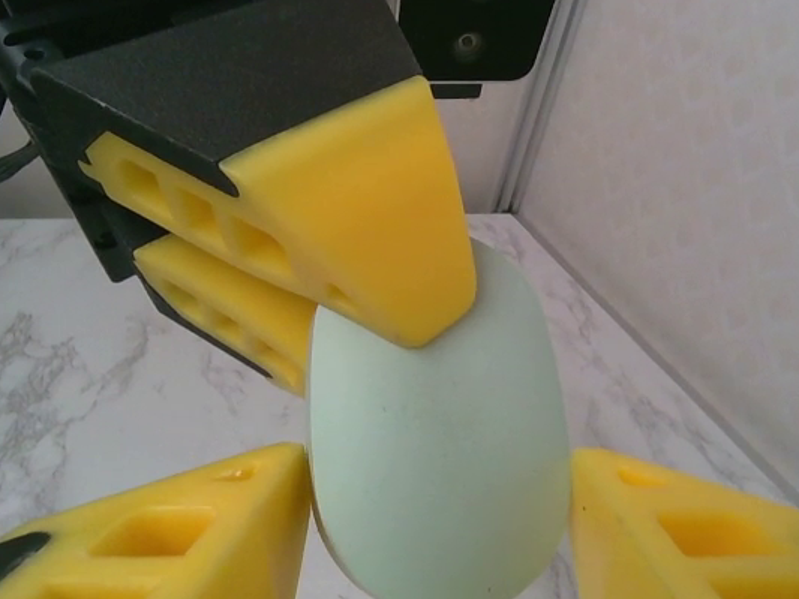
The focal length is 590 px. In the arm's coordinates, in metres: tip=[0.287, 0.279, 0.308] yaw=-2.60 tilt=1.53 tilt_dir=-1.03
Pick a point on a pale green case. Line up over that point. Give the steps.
Pale green case: at (439, 441)
Where the gripper would land: (437, 471)
Error right in the picture ≈ -0.001 m
Error up in the picture ≈ -0.004 m
Picture right, in the arm's axes = (cos(yaw), sin(yaw)) = (cos(-2.60), sin(-2.60)) = (-0.857, -0.516)
Picture up, in the arm's axes = (-sin(yaw), cos(yaw)) = (0.516, -0.857)
Move = error right × picture right + error up × picture up = -0.001 × (-0.857, -0.516) + (-0.004) × (0.516, -0.857) = (-0.001, 0.004) m
Goal = tip + move = (0.287, 0.279) + (-0.001, 0.004) = (0.286, 0.283) m
Distance to move = √((-0.001)² + 0.004²) = 0.004 m
Lined up before moving (within 0.02 m)? 0.004 < 0.02, so yes
